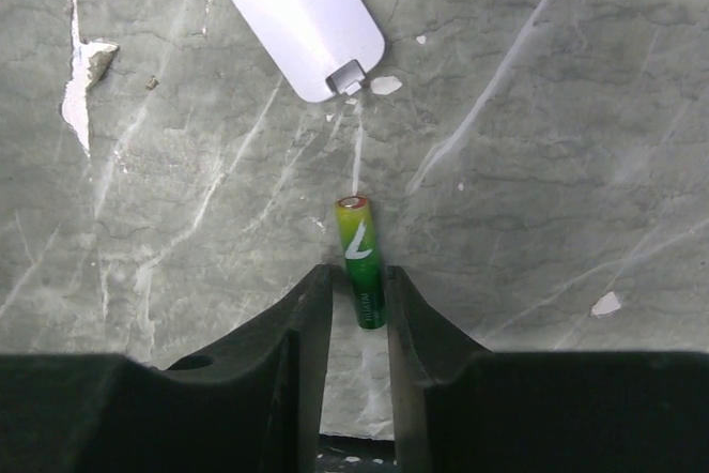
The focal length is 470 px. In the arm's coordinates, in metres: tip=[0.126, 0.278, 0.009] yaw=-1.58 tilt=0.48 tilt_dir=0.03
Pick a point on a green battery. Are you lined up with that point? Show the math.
Green battery: at (352, 208)
Going straight down, the gripper lands at: (357, 272)
Error right in the picture ≈ -0.001 m
Error up in the picture ≈ 0.023 m
Picture right, in the arm's axes = (cos(yaw), sin(yaw)) = (cos(-1.58), sin(-1.58)) = (-0.009, -1.000)
Picture up, in the arm's axes = (-sin(yaw), cos(yaw)) = (1.000, -0.009)
Move = error right * picture right + error up * picture up = -0.001 * (-0.009, -1.000) + 0.023 * (1.000, -0.009) = (0.023, 0.001) m
Target = tip + move = (0.126, 0.278) + (0.023, 0.001) = (0.149, 0.279) m
Length of the move = sqrt(0.023^2 + 0.001^2) = 0.023 m
Lined up (within 0.02 m)? 0.023 >= 0.02, so no
